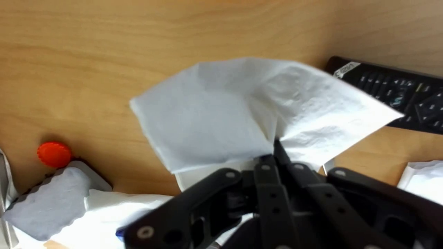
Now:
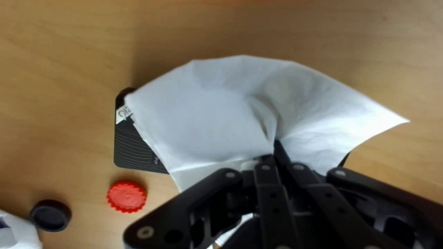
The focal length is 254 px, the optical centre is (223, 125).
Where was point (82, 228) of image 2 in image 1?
hidden
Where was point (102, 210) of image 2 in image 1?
hidden
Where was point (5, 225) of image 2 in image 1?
hidden
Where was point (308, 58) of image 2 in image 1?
[398, 43]
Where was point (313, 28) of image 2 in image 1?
[400, 21]
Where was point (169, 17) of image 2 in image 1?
[298, 42]
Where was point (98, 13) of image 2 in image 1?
[252, 52]
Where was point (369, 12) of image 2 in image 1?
out of view
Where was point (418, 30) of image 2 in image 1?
out of view
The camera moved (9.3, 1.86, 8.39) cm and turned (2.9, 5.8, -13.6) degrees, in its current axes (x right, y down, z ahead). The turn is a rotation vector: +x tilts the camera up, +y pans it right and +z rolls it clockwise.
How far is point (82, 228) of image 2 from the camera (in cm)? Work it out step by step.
In image 1: hidden, so can't triangulate
Estimated depth ~ 23.5 cm
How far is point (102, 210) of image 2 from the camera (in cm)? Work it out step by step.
In image 1: hidden, so can't triangulate
Estimated depth ~ 22.6 cm
